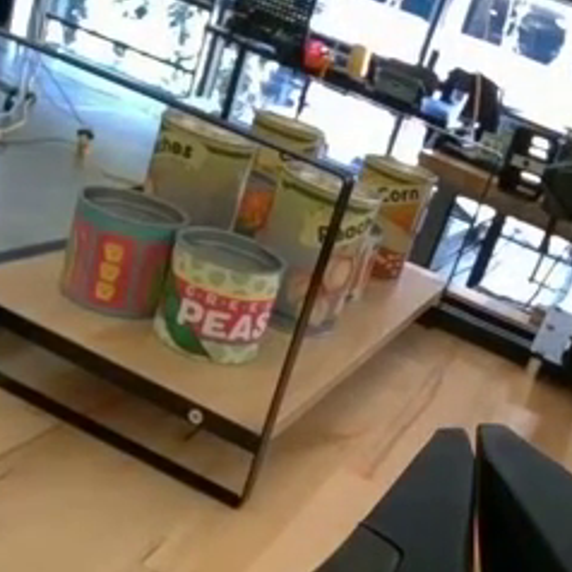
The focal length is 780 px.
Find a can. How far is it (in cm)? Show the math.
Location: (128, 224)
Endpoints: (71, 236), (167, 268)
Apparent size = sqrt((167 - 71)^2 + (268 - 236)^2) = 101 px
True size: about 5.5 cm
Distance from the camera = focal length * true size / apparent size = 780 * 5.5 / 101 = 42.5 cm
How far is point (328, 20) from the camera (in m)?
3.843
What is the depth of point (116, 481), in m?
0.386
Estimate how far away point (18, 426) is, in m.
0.396
